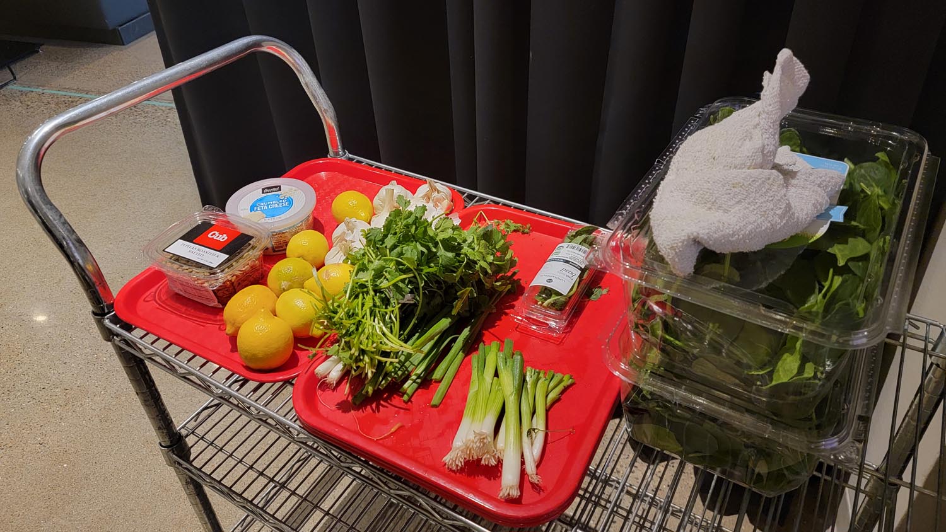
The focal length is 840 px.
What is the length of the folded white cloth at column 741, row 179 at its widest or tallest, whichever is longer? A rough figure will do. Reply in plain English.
Looks like 204 mm.
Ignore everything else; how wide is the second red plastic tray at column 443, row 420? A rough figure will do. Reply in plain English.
Just about 361 mm.
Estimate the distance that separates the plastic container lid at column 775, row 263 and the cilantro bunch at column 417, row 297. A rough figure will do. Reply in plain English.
I'd say 437 mm.
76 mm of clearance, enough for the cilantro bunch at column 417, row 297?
no
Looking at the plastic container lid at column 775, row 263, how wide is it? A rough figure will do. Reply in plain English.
I'd say 314 mm.
